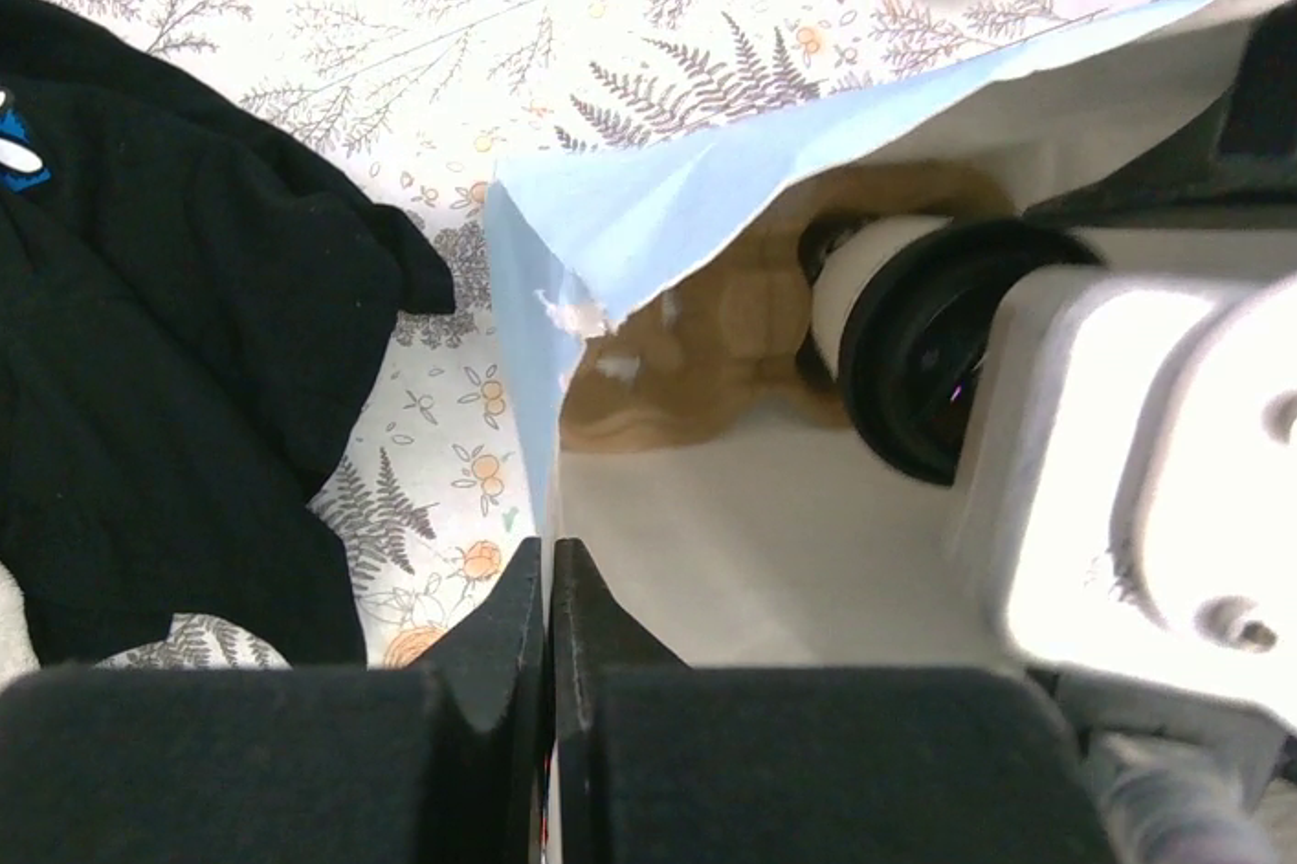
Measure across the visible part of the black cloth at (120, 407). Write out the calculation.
Real size ~ 26.4 cm
Edge pixels: (120, 44), (120, 650)
Size in the image = 650 - 44 = 606 px
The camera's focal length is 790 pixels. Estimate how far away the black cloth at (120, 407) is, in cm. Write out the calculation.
Distance from the camera = focal length * real size / size in the image = 790 * 26.4 / 606 = 34.4 cm
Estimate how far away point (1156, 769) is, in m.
0.082
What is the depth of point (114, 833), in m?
0.029
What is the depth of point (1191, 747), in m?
0.084
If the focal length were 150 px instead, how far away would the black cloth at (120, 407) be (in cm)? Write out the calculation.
Distance from the camera = focal length * real size / size in the image = 150 * 26.4 / 606 = 6.5 cm
